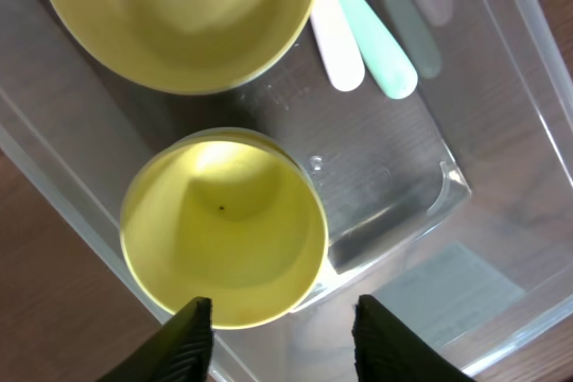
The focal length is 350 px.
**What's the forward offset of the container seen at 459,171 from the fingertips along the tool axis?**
~14.9 centimeters

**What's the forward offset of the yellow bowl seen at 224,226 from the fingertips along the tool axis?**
~9.7 centimeters

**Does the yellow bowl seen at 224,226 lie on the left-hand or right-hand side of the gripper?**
left

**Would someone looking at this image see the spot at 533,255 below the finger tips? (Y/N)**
N

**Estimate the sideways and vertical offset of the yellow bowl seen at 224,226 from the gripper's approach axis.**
left: 2.8 centimeters, down: 3.2 centimeters

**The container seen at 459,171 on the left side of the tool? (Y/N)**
N

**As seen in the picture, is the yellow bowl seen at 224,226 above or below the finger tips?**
above

